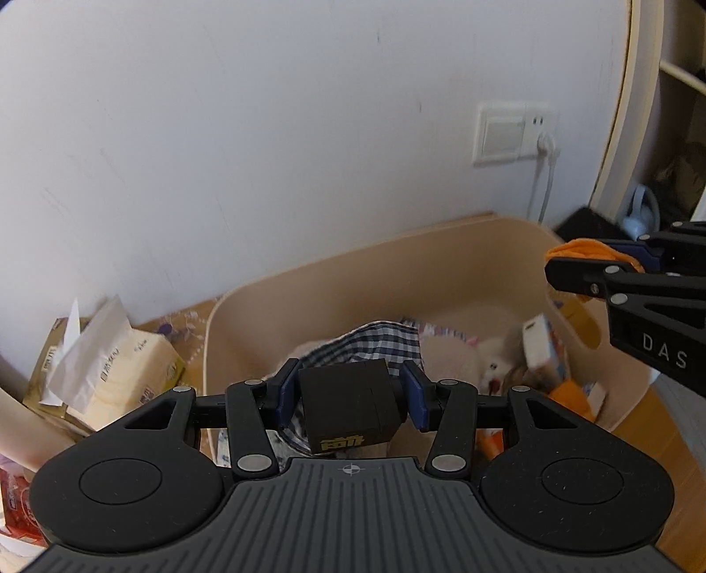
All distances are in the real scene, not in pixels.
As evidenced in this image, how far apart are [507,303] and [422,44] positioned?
29.2 cm

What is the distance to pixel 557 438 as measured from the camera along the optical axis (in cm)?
6.1

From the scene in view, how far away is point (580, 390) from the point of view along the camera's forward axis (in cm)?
18.3

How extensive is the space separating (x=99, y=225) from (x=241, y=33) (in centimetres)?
23.6

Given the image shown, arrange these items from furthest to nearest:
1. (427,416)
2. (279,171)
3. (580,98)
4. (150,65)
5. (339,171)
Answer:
1. (580,98)
2. (339,171)
3. (279,171)
4. (150,65)
5. (427,416)

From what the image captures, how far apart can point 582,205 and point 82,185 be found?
2.798 ft

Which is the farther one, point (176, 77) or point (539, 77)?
point (539, 77)

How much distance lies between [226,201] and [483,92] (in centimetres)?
33.0

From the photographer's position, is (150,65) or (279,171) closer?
(150,65)

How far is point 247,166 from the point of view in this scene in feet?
0.990

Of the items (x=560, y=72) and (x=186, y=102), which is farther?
(x=560, y=72)

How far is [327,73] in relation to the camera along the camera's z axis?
0.265m

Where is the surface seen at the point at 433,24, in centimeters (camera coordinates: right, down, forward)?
(8.4, -27.4, 25.4)

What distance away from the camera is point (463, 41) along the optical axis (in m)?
0.275

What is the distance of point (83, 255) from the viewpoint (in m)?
0.276

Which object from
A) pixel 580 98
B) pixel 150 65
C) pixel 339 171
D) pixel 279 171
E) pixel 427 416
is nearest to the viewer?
pixel 427 416

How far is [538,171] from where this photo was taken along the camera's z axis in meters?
0.462

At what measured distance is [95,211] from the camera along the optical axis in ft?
0.837

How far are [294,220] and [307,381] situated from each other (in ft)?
0.891

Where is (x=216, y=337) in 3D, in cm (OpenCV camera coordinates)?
(-9.5, 3.4, 21.6)

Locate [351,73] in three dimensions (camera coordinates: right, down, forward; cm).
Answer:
(-0.1, -20.9, 27.3)

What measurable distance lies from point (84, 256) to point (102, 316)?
0.101 meters

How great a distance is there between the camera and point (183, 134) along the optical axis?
25.2 centimetres
